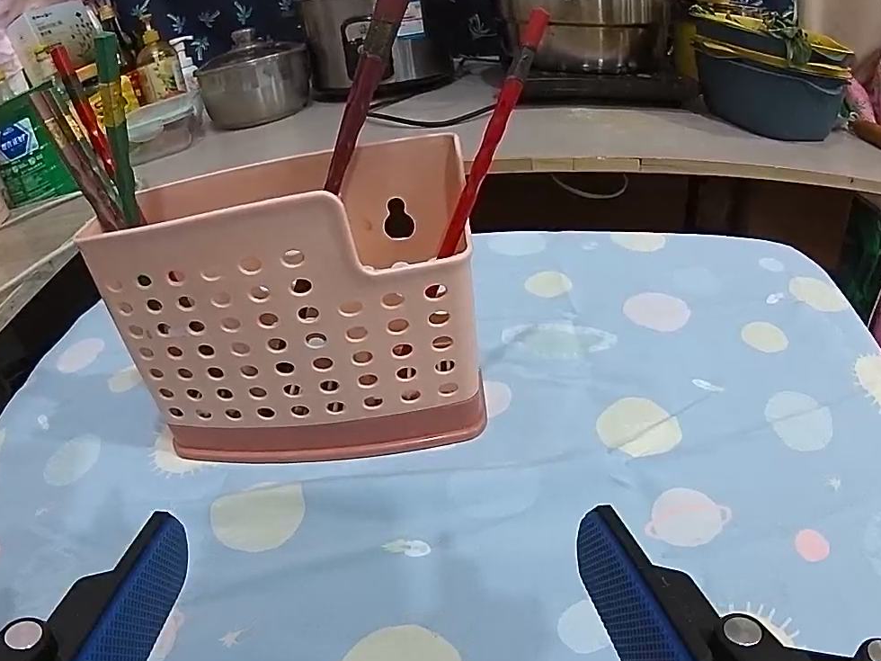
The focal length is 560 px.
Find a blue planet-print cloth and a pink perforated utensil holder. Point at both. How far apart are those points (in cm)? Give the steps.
Blue planet-print cloth: pixel (696, 487), depth: about 23.7 cm
Pink perforated utensil holder: pixel (291, 343), depth: about 25.6 cm
Difference in the image plane: about 20.6 cm
Depth difference = 25.6 - 23.7 = 1.9 cm
Straight-line distance = sqrt(difference in the image plane^2 + depth difference^2) = sqrt(20.6^2 + 1.9^2) = 20.7 cm
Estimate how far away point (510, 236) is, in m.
0.46
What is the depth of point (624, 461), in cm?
25.8
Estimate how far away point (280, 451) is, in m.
0.30
